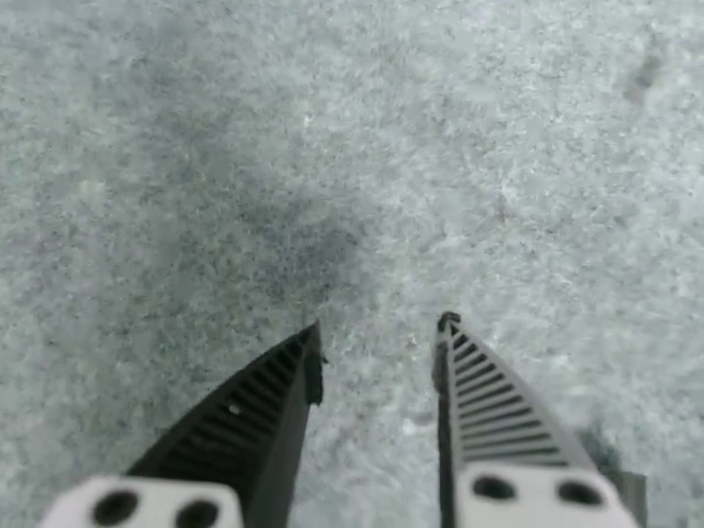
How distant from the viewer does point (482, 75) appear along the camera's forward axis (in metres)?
0.225

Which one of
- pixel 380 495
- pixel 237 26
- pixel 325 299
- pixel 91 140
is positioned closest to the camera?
pixel 380 495

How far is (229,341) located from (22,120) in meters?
0.135

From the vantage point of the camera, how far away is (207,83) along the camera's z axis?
0.723 feet

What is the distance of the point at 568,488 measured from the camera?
0.075 metres

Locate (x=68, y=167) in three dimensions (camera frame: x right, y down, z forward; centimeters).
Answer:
(-11.7, -4.0, 20.5)

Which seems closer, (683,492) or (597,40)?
(683,492)

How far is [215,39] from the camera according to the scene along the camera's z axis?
0.229 metres

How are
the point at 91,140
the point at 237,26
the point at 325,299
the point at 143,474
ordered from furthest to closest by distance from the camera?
1. the point at 237,26
2. the point at 91,140
3. the point at 325,299
4. the point at 143,474

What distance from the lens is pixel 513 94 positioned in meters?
0.222

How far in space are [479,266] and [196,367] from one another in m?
0.112

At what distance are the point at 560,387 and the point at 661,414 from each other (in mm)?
36

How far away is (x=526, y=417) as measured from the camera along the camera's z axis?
0.093m

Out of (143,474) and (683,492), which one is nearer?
(143,474)

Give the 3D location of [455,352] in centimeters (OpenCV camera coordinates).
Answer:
(2.4, 2.0, 11.6)

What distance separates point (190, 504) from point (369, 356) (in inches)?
4.44

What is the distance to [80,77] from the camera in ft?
0.723

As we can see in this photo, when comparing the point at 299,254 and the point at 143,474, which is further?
the point at 299,254

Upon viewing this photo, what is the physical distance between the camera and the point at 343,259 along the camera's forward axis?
19.3 cm

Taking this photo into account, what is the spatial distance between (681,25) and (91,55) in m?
0.278

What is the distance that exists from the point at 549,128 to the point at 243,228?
0.451 feet

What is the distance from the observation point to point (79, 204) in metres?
0.199

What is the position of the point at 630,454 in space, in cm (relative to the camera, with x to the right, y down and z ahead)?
(9.5, 6.5, 17.0)
